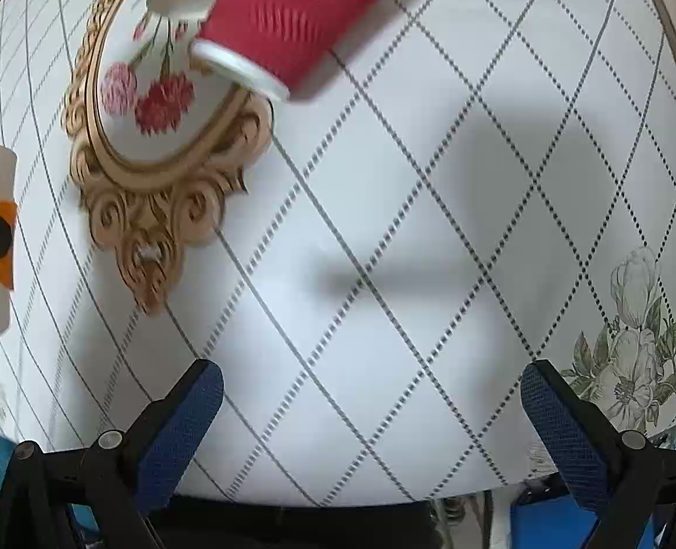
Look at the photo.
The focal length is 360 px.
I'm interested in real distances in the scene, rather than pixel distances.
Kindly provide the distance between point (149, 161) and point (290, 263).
12.3 cm
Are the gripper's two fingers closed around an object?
No, they are not.
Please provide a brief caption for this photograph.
An open gripper above a decoratively patterned tabletop
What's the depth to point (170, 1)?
16.8 cm
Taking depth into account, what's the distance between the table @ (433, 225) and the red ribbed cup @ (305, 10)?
13.6 cm
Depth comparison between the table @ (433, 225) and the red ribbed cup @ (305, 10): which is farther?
The table
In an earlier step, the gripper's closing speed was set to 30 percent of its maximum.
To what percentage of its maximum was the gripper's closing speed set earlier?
30 percent
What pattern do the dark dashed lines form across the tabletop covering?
A diamond lattice
